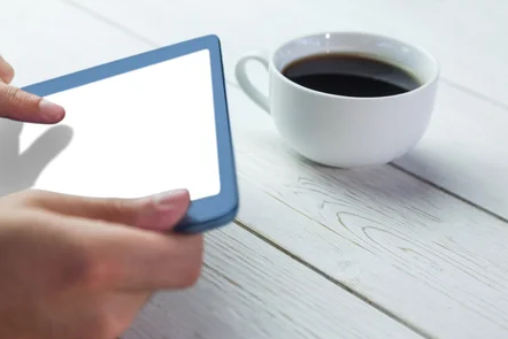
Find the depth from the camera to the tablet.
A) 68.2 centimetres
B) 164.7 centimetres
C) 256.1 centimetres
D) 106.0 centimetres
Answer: A)
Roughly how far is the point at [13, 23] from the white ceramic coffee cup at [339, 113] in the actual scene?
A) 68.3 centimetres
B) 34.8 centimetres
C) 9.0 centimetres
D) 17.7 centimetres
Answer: B)
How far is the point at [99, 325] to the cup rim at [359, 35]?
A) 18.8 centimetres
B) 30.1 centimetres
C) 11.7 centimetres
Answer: B)
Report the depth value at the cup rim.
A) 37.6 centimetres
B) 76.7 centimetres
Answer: B)
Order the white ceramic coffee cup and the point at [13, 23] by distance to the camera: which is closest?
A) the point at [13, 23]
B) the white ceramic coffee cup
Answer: B)
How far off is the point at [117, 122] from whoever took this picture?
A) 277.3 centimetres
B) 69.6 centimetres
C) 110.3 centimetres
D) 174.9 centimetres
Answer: B)
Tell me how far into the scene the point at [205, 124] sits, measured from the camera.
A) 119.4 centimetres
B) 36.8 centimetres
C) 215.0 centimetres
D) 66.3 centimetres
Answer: D)
